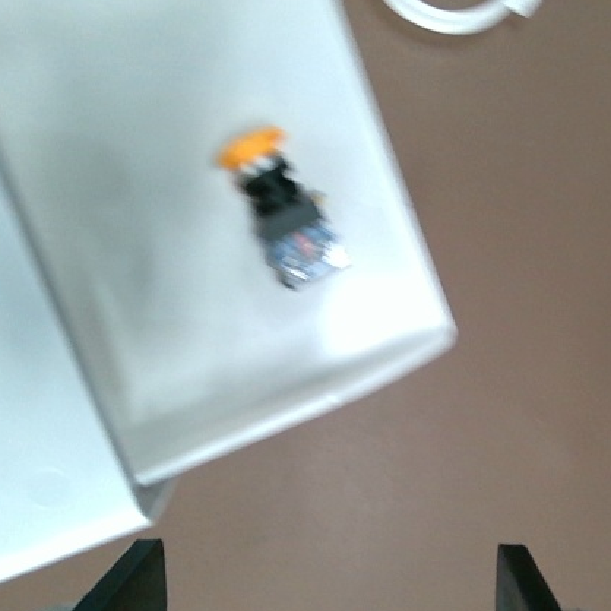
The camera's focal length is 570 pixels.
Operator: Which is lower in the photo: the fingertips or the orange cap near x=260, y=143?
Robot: the fingertips
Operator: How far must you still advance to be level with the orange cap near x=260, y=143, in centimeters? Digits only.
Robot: 15.4
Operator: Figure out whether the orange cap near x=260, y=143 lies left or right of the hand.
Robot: left
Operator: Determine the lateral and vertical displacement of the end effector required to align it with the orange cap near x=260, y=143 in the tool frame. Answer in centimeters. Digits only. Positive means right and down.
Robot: -4.7, -15.3
